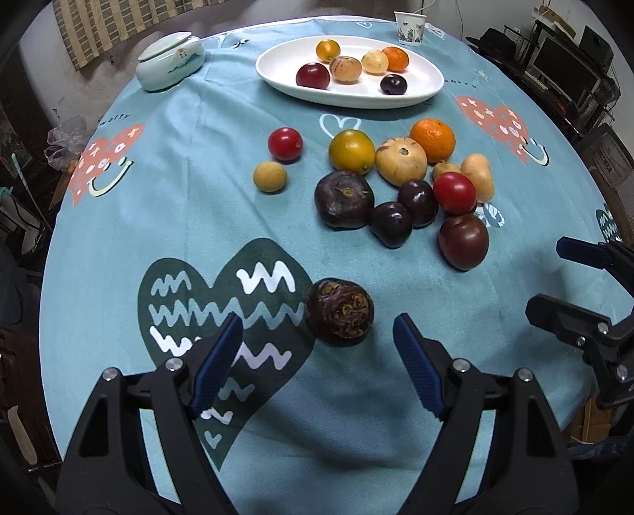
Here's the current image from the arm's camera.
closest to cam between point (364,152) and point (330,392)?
point (330,392)
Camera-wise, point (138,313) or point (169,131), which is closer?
point (138,313)
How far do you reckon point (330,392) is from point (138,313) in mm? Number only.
152
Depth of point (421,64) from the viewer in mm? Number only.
264
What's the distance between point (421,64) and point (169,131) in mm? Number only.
364
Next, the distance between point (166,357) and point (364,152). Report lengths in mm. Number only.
210
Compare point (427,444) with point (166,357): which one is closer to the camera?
point (427,444)
